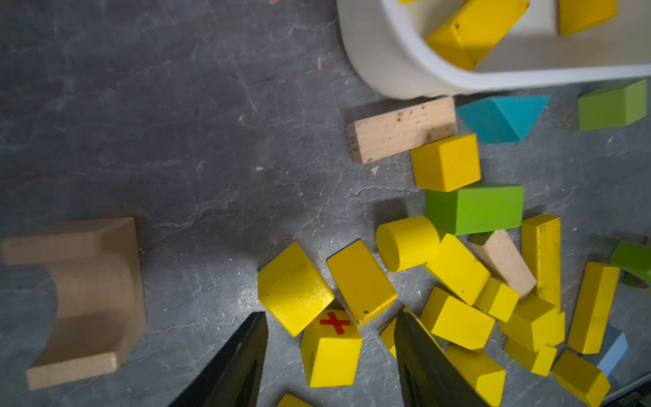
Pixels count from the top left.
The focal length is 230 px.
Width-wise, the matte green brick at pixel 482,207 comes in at 3.1cm.
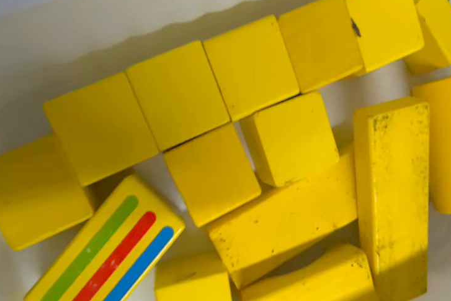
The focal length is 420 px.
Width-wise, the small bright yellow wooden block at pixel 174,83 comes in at 2.9cm.
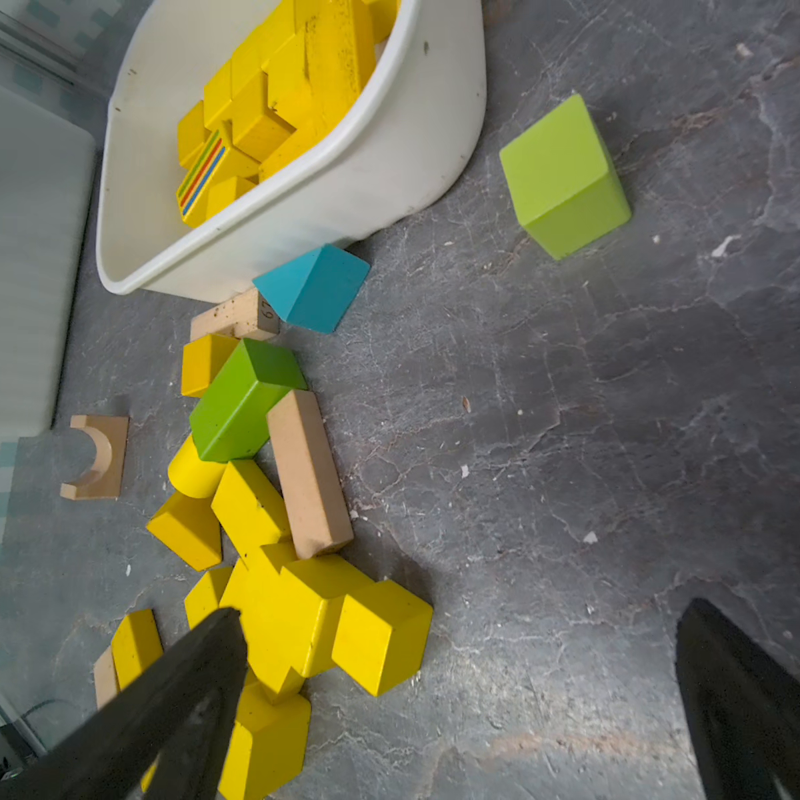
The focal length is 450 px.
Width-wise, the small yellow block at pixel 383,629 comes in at 3.4cm.
